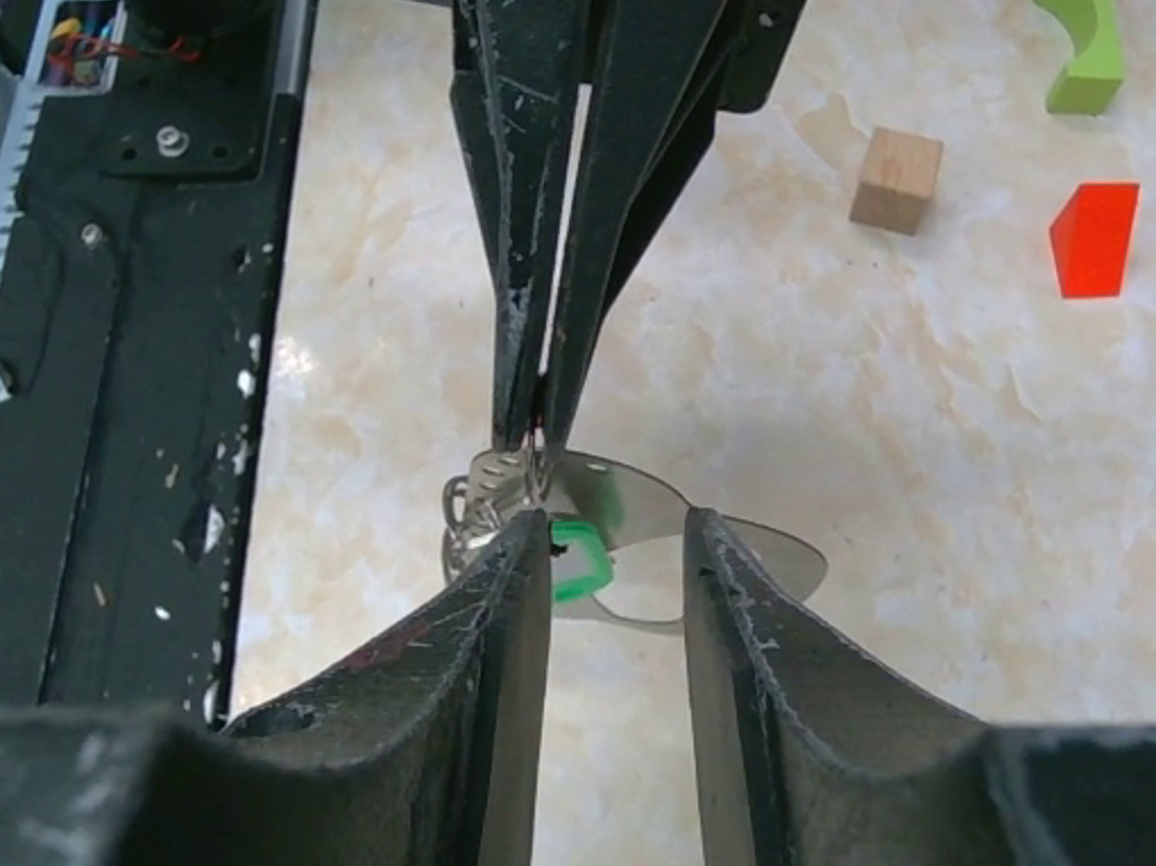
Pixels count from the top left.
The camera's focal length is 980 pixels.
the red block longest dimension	5 cm.
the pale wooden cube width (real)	3 cm.
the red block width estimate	3 cm.
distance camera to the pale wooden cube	41 cm.
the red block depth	40 cm.
